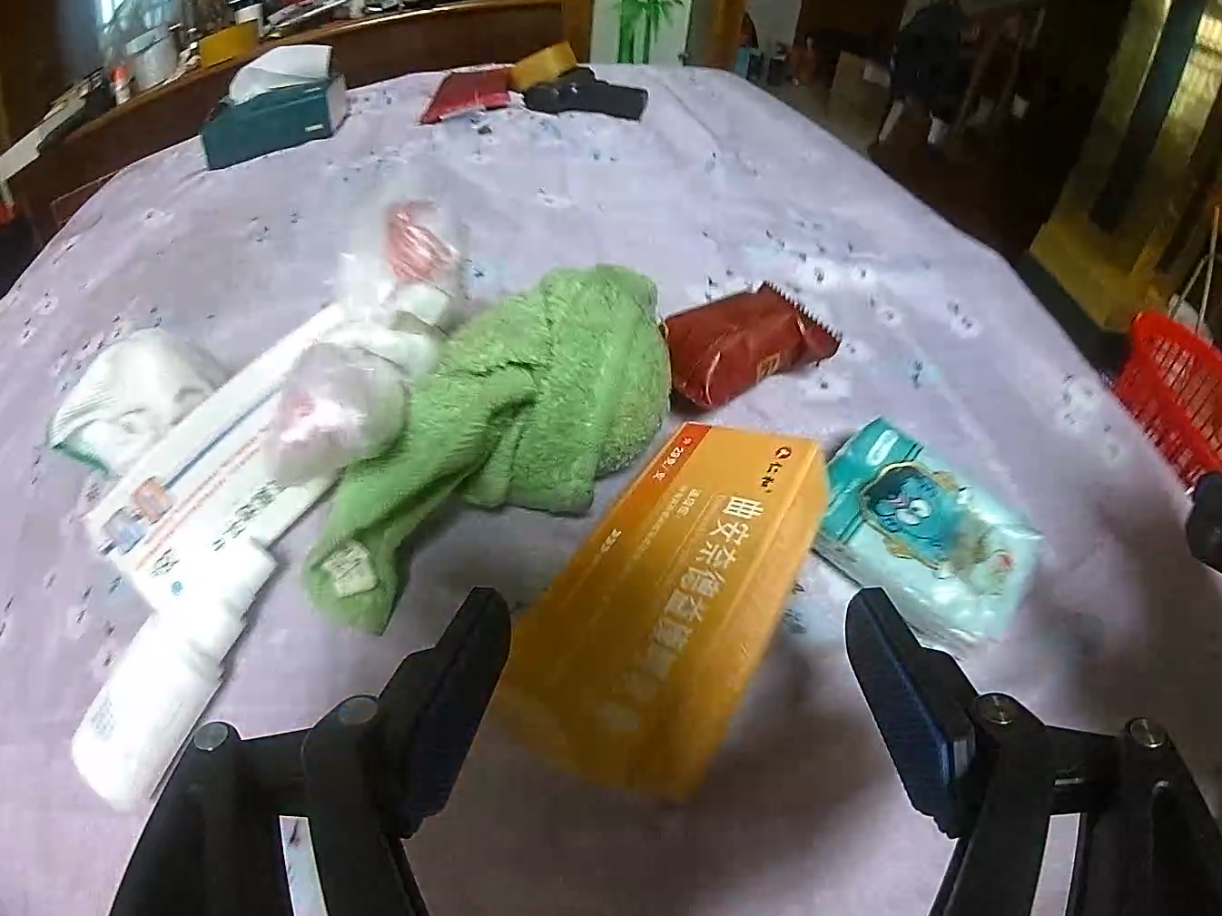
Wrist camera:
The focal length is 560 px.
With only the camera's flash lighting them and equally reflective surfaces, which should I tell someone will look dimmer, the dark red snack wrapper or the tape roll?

the tape roll

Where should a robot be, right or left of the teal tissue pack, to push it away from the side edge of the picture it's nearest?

right

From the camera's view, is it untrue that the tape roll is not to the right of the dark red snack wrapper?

no

